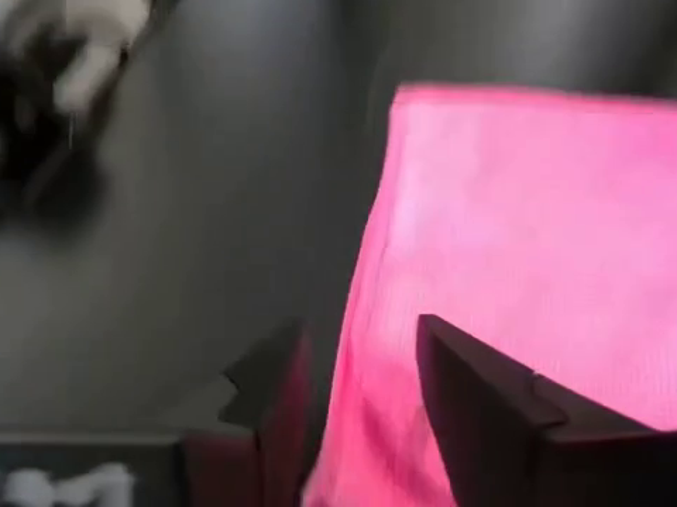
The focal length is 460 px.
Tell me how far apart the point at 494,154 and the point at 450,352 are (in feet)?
0.35

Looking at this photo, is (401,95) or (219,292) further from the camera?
(401,95)

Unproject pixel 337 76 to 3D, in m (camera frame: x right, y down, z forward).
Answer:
(0.000, -0.077, 0.200)

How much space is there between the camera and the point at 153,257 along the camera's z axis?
0.16 metres

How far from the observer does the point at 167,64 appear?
0.21 meters

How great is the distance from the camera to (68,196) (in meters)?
0.18

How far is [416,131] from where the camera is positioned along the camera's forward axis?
17.9cm

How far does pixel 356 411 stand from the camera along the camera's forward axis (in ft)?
0.43

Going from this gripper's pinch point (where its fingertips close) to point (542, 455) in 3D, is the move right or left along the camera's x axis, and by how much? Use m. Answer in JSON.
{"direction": "right", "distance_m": 0.020}

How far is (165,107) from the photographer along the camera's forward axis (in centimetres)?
20.1

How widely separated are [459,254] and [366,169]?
4.8 cm

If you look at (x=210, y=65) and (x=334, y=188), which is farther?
(x=210, y=65)

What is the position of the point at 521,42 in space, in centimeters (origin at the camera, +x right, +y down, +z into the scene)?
(7.8, -9.1, 20.0)

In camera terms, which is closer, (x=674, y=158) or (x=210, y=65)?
(x=674, y=158)

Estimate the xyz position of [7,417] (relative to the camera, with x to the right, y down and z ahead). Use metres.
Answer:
(-0.105, 0.052, 0.139)

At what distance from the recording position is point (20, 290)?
0.16m

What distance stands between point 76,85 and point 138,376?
0.14 meters

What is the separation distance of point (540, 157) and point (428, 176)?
0.04 metres

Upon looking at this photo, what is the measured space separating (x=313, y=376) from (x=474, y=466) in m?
0.07

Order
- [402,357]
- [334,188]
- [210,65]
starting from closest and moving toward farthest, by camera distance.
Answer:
[402,357]
[334,188]
[210,65]

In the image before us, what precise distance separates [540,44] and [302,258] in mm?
140

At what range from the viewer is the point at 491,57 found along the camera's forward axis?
0.20 m

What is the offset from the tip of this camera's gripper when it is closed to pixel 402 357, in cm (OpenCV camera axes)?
(1.4, 1.2, 2.9)

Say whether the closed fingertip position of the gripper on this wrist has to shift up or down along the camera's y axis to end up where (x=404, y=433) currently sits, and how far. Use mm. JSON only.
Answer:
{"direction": "down", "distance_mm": 31}

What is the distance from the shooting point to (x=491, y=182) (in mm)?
163

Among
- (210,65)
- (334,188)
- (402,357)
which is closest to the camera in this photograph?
(402,357)

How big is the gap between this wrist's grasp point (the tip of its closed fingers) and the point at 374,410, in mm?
35
